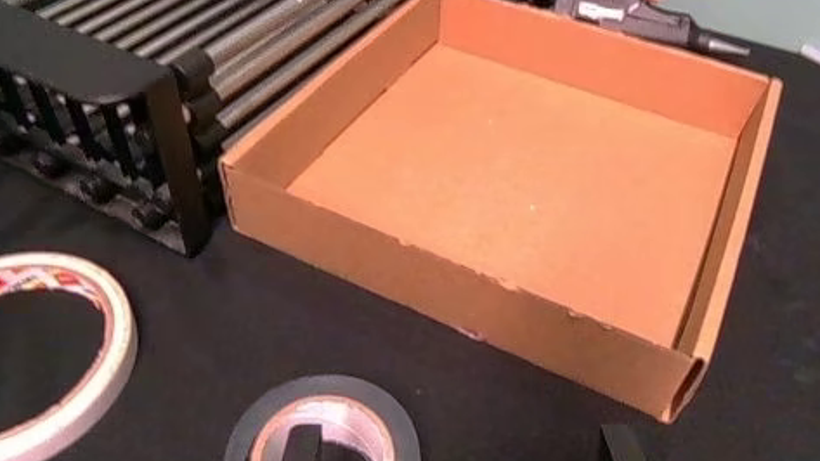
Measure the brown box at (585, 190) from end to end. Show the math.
True span ≈ 20.3 cm
Edge pixels: (319, 73), (738, 258)
Apparent span = √((738 - 319)² + (258 - 73)²) = 458 px
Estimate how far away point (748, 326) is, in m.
0.28
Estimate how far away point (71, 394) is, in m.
0.23
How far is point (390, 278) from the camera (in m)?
0.27
